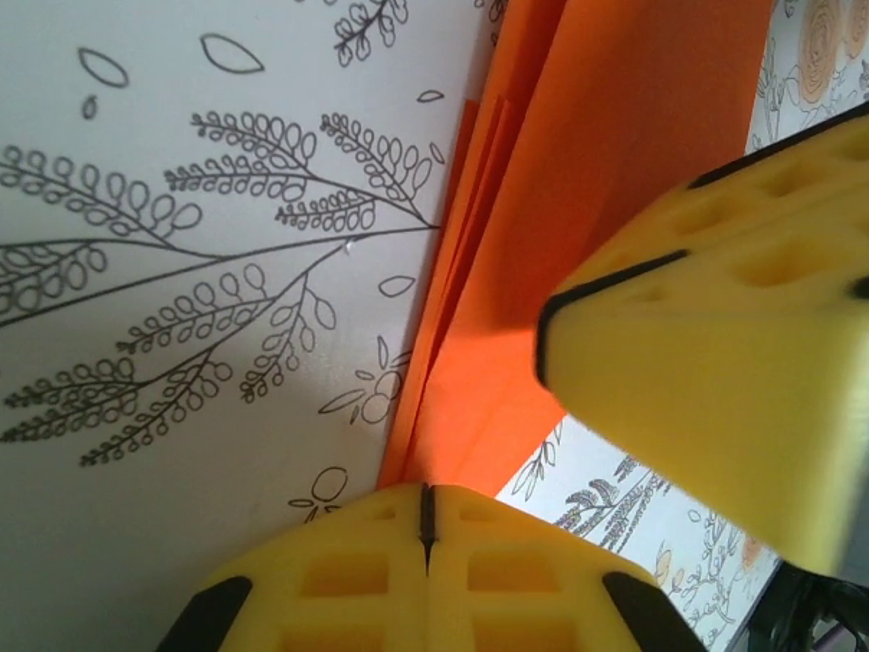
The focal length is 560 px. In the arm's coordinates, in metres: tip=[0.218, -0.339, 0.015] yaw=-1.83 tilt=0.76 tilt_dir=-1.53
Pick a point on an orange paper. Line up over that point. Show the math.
Orange paper: at (638, 105)
Where the gripper would land: (420, 508)
Offset right in the picture ≈ 0.056 m
Offset up in the picture ≈ 0.067 m
Picture right, in the arm's axes = (cos(yaw), sin(yaw)) = (cos(-1.83), sin(-1.83)) = (-0.256, -0.967)
Picture up, in the arm's axes = (-sin(yaw), cos(yaw)) = (0.967, -0.256)
Move = offset right × picture right + offset up × picture up = 0.056 × (-0.256, -0.967) + 0.067 × (0.967, -0.256) = (0.050, -0.071) m
Target = tip + move = (0.218, -0.339) + (0.050, -0.071) = (0.268, -0.410) m
Distance to move = √(0.050² + (-0.071)²) = 0.087 m
Lined up before the move (within 0.02 m)? 0.087 ≥ 0.02, so no
